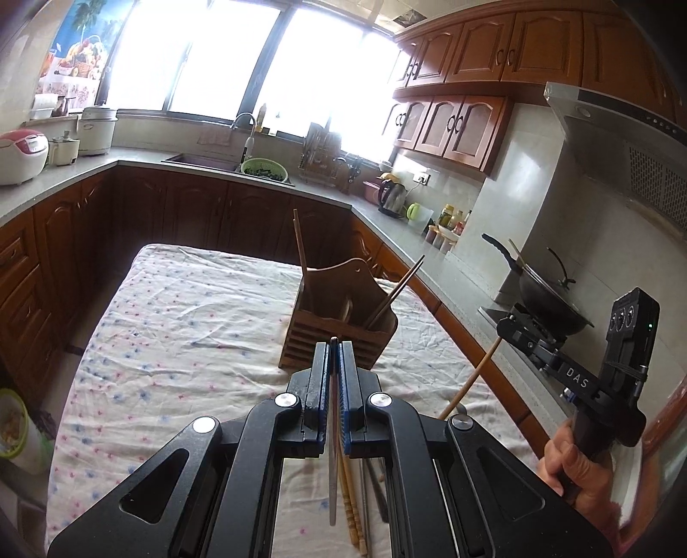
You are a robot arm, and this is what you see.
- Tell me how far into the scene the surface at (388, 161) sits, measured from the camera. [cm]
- Looks like 215.2 cm.
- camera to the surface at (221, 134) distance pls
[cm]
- Roughly 154.7 cm from the viewpoint.
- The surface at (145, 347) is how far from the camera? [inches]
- Approximately 12.5 in.
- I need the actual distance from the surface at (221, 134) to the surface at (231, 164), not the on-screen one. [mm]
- Roughly 263 mm.
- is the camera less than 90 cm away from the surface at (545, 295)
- yes
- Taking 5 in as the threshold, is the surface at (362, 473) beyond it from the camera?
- yes
